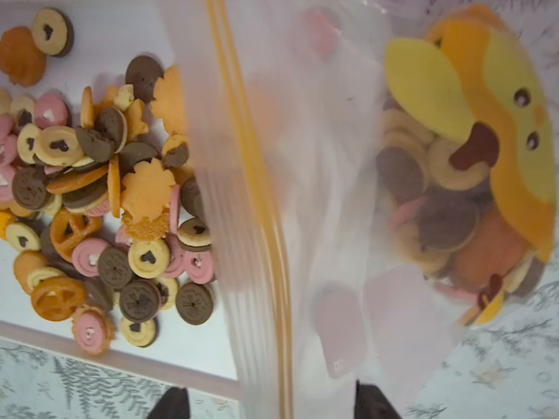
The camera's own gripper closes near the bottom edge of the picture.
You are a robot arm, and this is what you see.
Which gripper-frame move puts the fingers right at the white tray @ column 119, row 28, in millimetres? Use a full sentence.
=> The end effector reaches the white tray with its fingertips after moving 116 mm to the left, 96 mm up and 221 mm forward.
